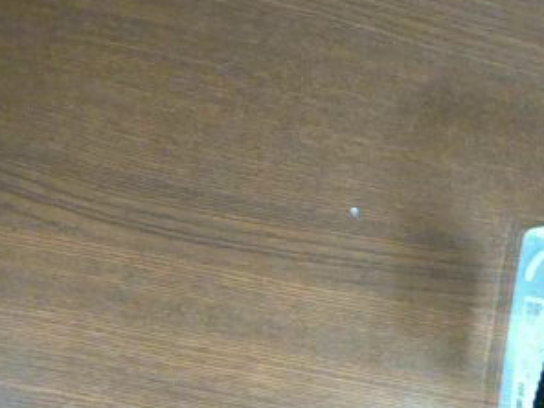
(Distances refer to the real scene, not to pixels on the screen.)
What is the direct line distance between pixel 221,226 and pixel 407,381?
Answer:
15.9cm
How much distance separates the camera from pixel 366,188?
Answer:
40.6cm
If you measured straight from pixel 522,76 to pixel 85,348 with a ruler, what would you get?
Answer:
35.1cm
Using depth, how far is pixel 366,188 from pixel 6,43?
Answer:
25.8cm
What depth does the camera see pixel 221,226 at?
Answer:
39.3cm
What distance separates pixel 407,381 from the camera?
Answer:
40.1cm
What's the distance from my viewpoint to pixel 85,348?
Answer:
37.8cm
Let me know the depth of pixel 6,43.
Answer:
38.3cm
